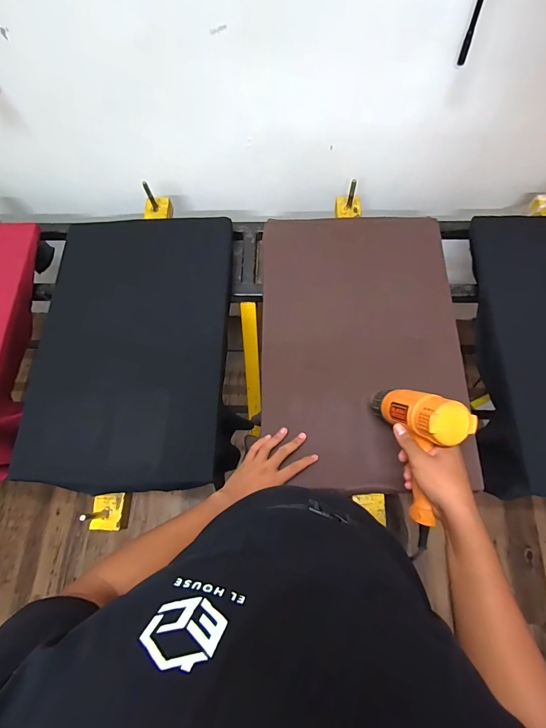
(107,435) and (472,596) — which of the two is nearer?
(472,596)

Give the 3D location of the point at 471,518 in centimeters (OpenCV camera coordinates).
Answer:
(24.6, 19.2, 41.9)

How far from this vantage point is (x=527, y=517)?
1386mm

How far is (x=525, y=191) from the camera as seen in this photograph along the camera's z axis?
0.948 metres

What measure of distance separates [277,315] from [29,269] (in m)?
0.617

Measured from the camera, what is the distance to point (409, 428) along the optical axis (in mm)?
499

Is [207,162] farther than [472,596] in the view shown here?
Yes

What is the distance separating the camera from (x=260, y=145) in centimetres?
90.1

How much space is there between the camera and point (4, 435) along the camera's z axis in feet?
2.449

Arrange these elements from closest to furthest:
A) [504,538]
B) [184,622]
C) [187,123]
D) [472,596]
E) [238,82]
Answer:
1. [184,622]
2. [472,596]
3. [238,82]
4. [187,123]
5. [504,538]

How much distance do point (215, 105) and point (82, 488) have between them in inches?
36.09

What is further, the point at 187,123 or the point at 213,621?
the point at 187,123

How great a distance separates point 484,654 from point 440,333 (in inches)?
20.68

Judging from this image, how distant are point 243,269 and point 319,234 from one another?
23.9 centimetres

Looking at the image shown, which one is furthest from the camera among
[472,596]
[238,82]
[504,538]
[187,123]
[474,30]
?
[504,538]

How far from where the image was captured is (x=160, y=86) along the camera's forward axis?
2.718ft

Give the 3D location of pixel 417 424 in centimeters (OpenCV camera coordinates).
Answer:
(20.5, 8.6, 48.2)

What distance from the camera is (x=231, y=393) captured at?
1607 mm

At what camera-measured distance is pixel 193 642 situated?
0.225 m

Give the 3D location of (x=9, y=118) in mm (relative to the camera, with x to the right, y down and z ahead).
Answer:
(-650, -604, 855)

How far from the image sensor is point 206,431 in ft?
2.178

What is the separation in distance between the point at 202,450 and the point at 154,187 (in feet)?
2.721

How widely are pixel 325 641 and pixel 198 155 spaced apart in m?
1.091
